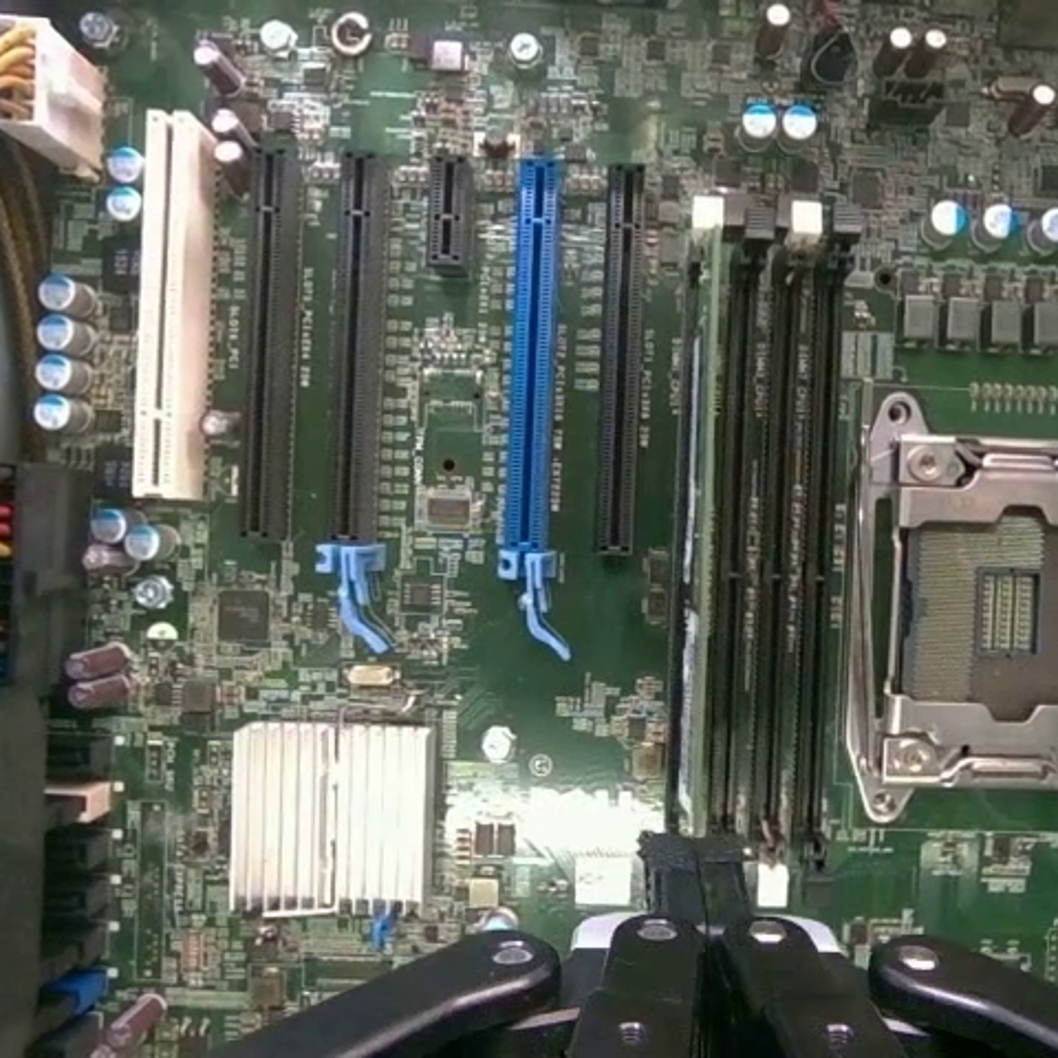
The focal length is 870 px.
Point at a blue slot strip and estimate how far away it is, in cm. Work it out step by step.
Position in the image: (523, 556)
Endpoints: (524, 159), (535, 637)
Span in the image = √((535 - 524)² + (637 - 159)²) = 478 px
Physical span ≈ 10.9 cm
Distance from the camera = focal length × physical span / span in the image = 870 × 10.9 / 478 = 19.8 cm
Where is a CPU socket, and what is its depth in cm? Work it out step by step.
Position in the image: (1008, 585)
Endpoints: (1010, 788), (1017, 440)
Span in the image = √((1017 - 1010)² + (788 - 440)²) = 348 px
Physical span ≈ 8.4 cm
Distance from the camera = focal length × physical span / span in the image = 870 × 8.4 / 348 = 21.0 cm
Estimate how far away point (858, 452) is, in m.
0.21
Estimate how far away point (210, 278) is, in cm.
20.4
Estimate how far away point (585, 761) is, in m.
0.21
